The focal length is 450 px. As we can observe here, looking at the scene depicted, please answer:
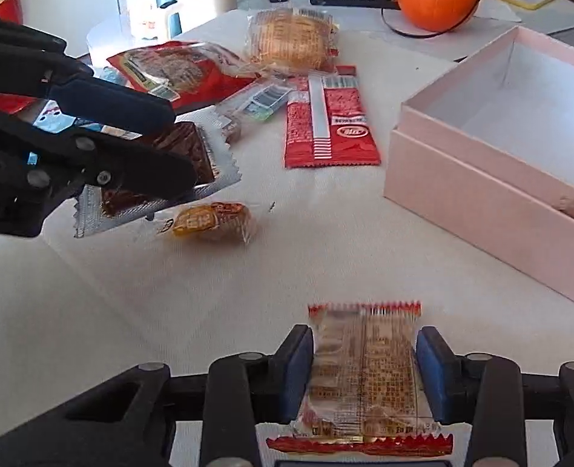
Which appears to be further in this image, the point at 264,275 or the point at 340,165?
the point at 340,165

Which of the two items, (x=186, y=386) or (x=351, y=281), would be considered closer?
(x=186, y=386)

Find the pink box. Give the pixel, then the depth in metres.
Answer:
(568, 208), 0.188 metres

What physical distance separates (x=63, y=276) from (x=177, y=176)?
14.7cm

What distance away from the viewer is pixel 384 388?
117 mm

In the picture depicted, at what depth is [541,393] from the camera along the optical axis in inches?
3.08

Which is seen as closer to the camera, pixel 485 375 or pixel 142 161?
pixel 485 375

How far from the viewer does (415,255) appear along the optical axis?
0.246 metres

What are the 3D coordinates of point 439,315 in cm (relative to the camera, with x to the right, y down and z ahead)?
(7.7, 4.2, 21.8)

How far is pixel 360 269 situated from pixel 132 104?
14.4 centimetres

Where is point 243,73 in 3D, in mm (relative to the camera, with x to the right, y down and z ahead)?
(-40, -135, 369)

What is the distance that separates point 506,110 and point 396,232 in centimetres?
17.9

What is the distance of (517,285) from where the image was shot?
22.6cm

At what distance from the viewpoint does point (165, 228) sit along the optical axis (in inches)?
10.64

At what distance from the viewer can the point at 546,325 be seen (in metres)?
0.207

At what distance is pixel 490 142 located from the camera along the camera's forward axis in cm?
31.2

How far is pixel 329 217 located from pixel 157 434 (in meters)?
0.210

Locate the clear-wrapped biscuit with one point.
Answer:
[364,373]

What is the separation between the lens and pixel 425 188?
248 millimetres
